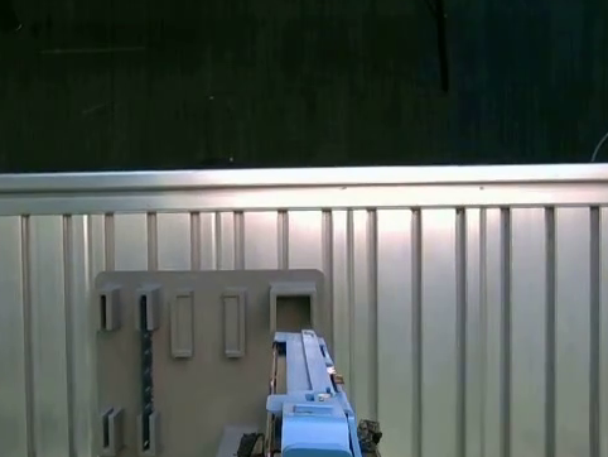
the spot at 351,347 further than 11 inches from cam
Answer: Yes
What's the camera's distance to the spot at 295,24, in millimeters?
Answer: 1277
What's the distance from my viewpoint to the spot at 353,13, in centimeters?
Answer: 128.1
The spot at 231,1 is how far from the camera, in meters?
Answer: 1.274
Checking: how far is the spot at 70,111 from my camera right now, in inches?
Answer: 49.5
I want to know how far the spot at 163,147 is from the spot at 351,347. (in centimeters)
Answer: 95.7
